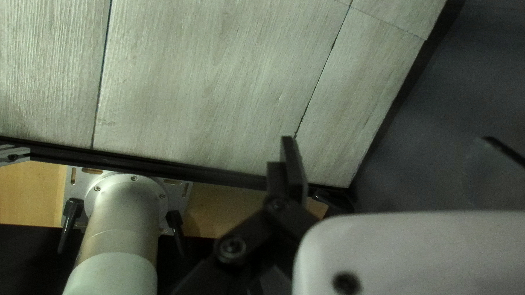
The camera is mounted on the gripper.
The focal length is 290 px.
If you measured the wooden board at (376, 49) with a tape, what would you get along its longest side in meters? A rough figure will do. 0.29 m
